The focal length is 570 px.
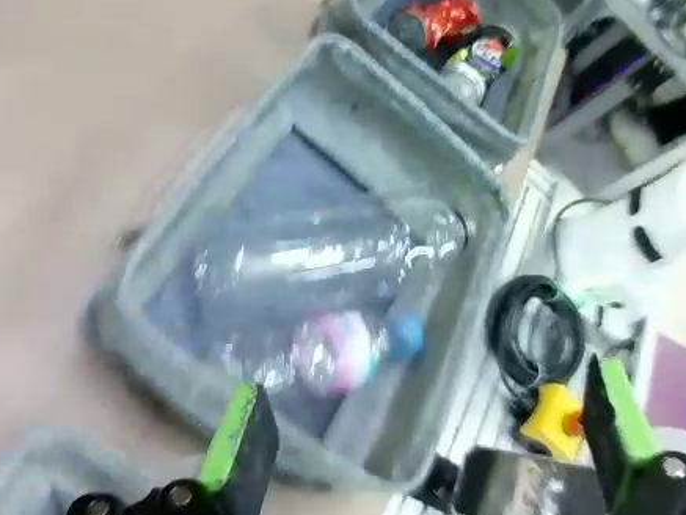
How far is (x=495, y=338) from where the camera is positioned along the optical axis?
708mm

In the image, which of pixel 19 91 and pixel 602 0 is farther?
pixel 602 0

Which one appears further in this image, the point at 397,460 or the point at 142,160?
the point at 142,160

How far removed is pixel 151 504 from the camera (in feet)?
0.34

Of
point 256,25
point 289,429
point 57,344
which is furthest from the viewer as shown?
point 256,25

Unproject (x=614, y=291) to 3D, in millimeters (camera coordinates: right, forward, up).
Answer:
(387, 749, -51)

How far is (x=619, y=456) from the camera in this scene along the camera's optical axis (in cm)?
10.9

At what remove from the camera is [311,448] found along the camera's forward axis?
0.989 ft

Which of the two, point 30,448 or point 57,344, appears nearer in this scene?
point 30,448

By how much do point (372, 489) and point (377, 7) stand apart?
49.5 centimetres

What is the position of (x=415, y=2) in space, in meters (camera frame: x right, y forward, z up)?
(0.087, 0.623, 0.300)

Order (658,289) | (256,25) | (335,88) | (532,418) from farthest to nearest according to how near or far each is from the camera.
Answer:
(658,289), (532,418), (256,25), (335,88)

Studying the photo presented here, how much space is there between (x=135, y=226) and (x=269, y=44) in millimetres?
228

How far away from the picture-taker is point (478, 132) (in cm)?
49.6

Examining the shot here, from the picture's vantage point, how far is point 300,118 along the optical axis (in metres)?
0.47

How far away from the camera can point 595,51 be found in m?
1.94

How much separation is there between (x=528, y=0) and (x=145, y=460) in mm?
661

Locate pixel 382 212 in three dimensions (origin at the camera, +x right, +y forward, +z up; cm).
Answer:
(3.4, 49.6, 3.9)

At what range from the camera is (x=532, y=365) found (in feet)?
2.32

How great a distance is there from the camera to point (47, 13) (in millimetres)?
412

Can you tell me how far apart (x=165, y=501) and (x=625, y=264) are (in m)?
0.74

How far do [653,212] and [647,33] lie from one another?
1035 mm

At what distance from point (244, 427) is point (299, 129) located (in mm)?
374
